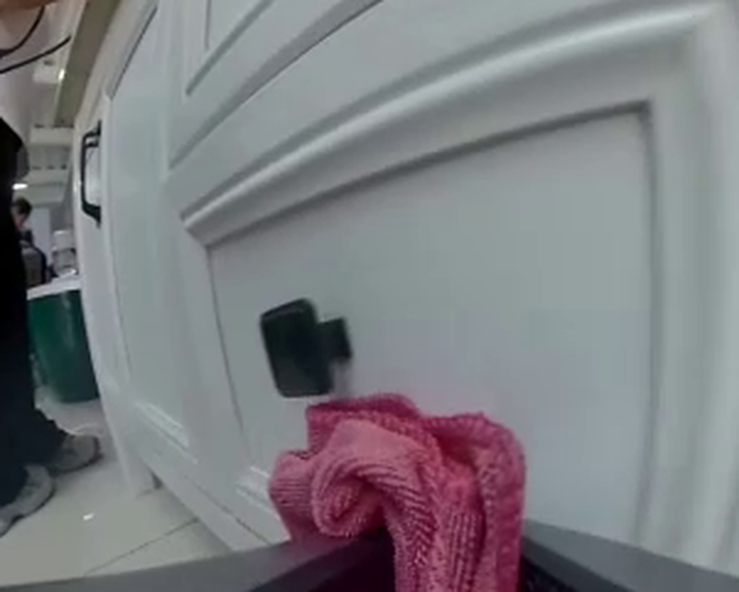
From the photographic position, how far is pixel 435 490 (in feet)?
0.255

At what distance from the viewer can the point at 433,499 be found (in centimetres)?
7.7

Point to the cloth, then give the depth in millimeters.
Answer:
(421, 529), 76 millimeters

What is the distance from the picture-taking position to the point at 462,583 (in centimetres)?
7.1

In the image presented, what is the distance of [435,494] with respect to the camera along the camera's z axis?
7.7 centimetres

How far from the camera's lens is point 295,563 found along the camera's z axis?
0.071m

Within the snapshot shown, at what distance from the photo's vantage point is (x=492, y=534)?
0.073m

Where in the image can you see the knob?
(303, 345)
